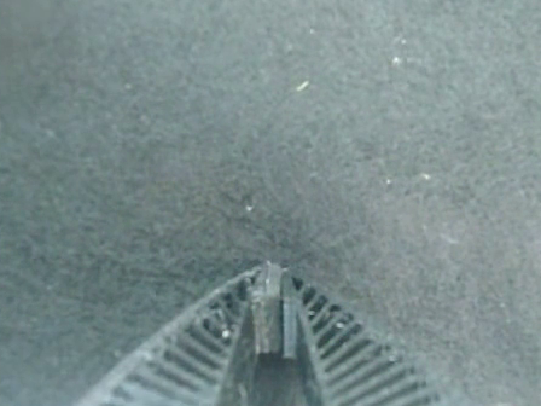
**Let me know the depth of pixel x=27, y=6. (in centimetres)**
13.4 cm, roughly.

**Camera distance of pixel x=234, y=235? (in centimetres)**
13.2 cm.

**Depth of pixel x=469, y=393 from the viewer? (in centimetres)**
It's about 12.8 cm away.

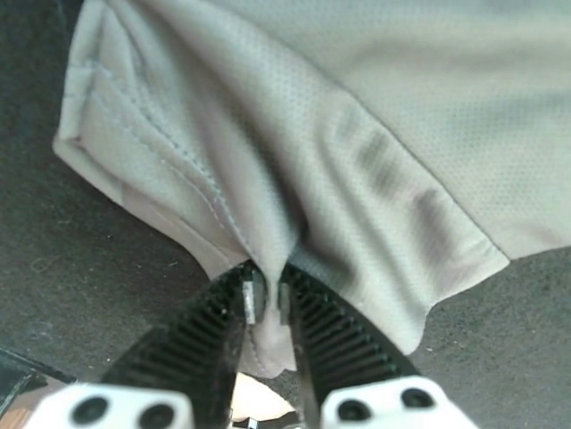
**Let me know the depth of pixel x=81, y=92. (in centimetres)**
11.4 cm, roughly.

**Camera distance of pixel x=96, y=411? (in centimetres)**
7.0 cm.

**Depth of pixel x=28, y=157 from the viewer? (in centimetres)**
It's about 13.1 cm away.

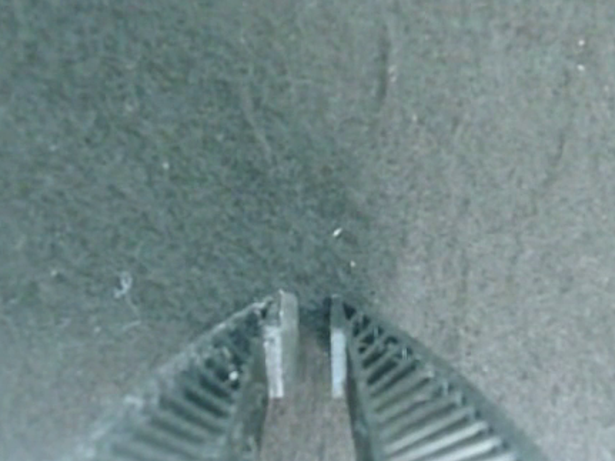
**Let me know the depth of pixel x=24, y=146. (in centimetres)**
13.0 cm, roughly.

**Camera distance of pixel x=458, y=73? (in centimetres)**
13.4 cm.

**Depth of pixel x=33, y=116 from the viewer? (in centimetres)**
It's about 12.9 cm away.

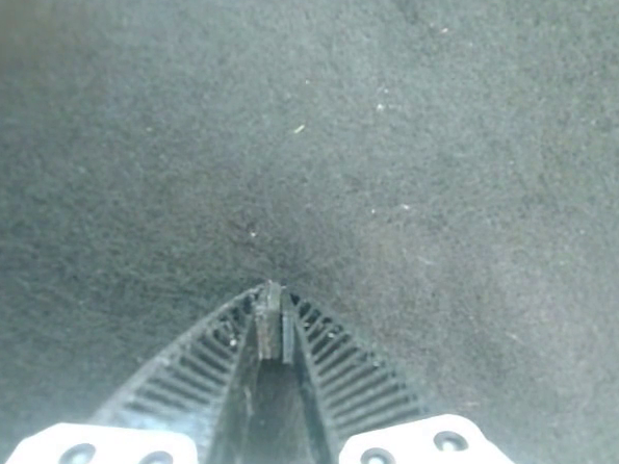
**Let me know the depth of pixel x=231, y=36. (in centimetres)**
12.9 cm, roughly.

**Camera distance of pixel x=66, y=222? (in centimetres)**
13.2 cm.

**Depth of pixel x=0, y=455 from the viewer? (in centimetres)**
It's about 13.2 cm away.

